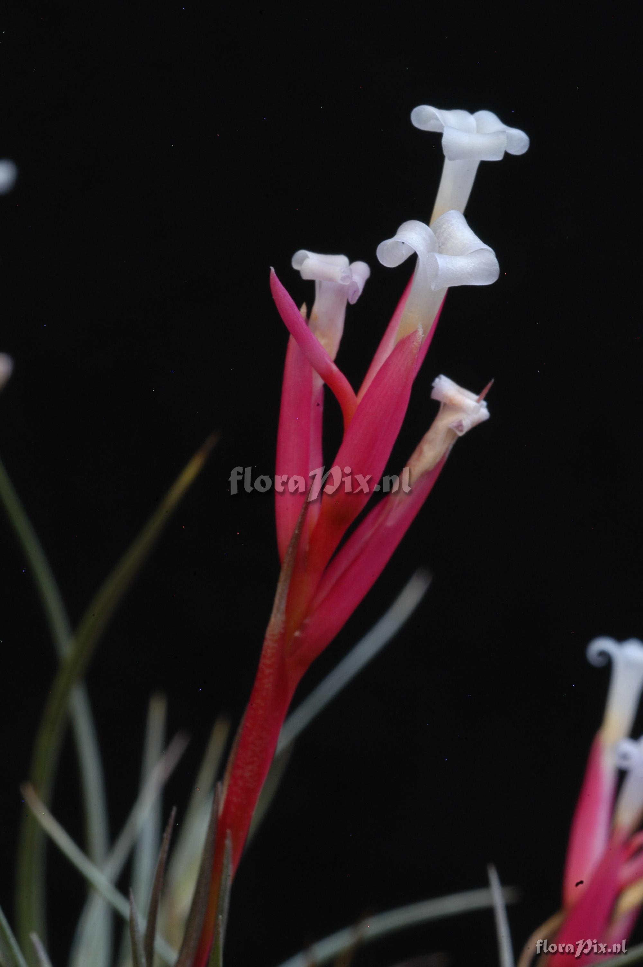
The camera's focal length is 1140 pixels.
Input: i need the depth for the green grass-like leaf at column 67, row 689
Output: 9.2 centimeters
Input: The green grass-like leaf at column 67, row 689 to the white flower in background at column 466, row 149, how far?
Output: 5.2 centimeters
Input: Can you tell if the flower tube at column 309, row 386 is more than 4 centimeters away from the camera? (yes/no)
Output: Yes
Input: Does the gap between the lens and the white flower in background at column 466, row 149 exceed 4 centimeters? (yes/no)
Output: Yes
